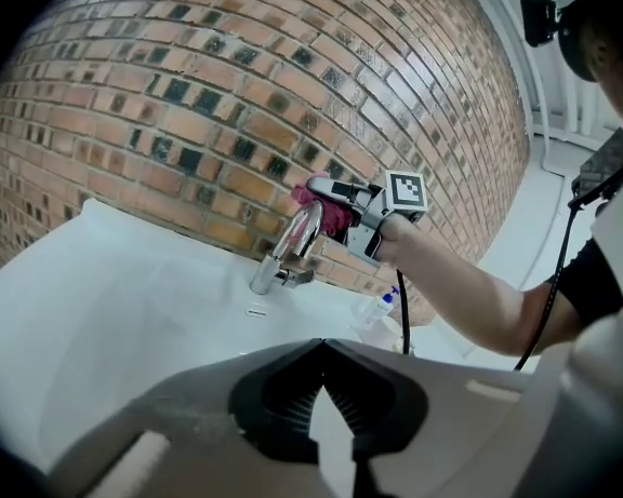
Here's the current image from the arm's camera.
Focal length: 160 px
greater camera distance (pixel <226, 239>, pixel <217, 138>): pixel <226, 239>
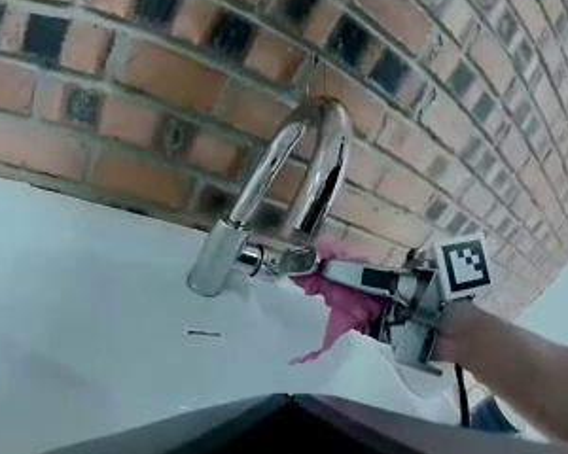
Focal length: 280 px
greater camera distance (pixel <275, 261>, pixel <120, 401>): pixel <275, 261>
